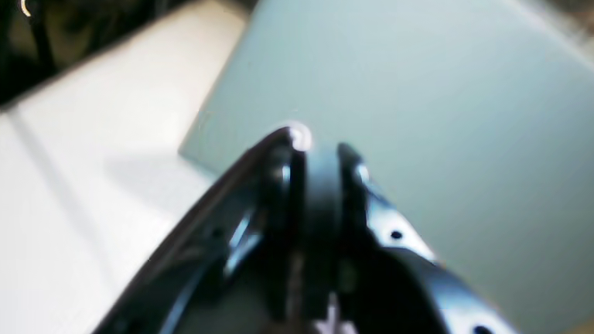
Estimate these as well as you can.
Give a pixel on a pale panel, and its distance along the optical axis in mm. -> x=460, y=146, 597 millimetres
